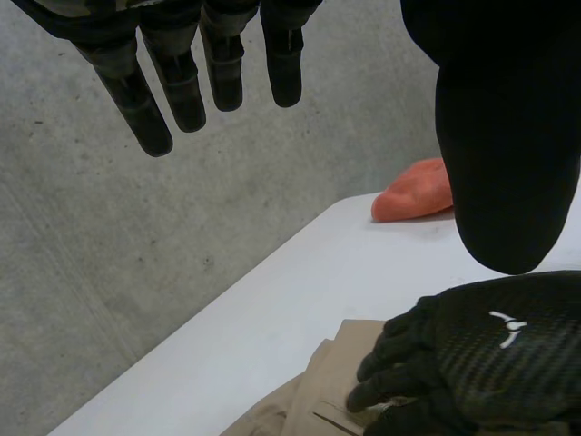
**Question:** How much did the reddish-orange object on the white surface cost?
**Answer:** Can't tell from the photo.

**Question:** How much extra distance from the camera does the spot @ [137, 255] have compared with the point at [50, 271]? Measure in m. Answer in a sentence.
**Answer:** The additional distance from the camera to the spot @ [137, 255], beyond the point at [50, 271], is 0.089 metres.

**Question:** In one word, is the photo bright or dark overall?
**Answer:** Bright

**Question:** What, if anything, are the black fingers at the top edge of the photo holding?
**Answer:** The black fingers at the top don't appear to be holding anything.

